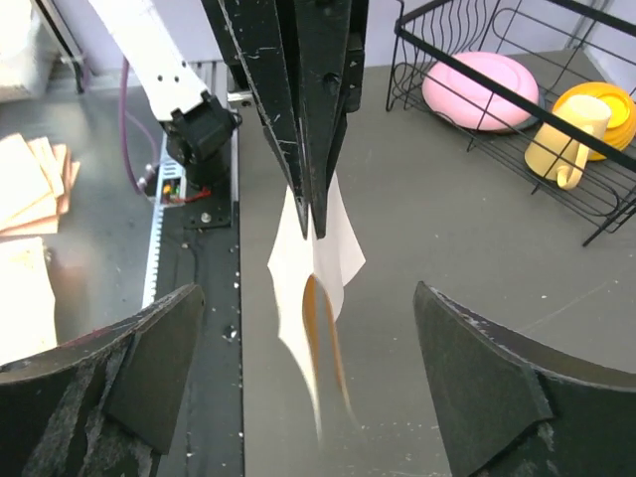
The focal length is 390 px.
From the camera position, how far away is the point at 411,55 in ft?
2.572

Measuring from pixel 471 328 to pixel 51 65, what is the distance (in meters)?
0.945

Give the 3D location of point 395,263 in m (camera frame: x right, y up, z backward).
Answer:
(0.107, -0.031, -0.543)

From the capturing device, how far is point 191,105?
0.484m

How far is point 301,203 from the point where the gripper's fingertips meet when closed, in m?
0.065

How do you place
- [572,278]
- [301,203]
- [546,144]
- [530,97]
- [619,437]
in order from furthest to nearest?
[530,97]
[546,144]
[572,278]
[301,203]
[619,437]

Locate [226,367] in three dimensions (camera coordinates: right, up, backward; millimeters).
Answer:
(-111, -152, -472)

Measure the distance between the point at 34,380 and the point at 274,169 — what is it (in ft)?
1.935

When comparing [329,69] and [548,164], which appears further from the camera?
[548,164]

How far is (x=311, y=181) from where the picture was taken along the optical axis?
19.6cm

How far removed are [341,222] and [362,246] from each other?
316mm

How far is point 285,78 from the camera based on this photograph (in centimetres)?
17.0

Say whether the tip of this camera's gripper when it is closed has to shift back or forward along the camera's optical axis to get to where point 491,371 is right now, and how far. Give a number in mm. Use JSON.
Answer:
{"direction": "back", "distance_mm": 64}

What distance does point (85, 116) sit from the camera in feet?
2.308

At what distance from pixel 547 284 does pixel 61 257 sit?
0.679 meters

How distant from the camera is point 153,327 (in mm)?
102

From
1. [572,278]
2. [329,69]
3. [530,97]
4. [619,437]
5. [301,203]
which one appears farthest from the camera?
[530,97]

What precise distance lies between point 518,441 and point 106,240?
602mm

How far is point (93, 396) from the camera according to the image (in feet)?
0.241

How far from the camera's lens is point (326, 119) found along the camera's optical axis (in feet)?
0.597

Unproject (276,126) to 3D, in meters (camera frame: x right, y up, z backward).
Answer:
(-0.019, 0.054, -0.183)

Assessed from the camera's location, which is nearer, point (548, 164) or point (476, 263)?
point (476, 263)

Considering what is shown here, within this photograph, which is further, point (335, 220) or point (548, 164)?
point (548, 164)

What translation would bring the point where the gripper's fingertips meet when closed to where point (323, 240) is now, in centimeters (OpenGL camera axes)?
(0.7, 2.1, -7.0)

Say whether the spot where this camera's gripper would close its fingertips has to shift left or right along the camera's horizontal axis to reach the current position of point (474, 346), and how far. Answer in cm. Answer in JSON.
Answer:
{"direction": "right", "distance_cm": 4.1}

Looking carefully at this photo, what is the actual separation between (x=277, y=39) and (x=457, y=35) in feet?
2.443

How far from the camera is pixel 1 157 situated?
1.966 feet
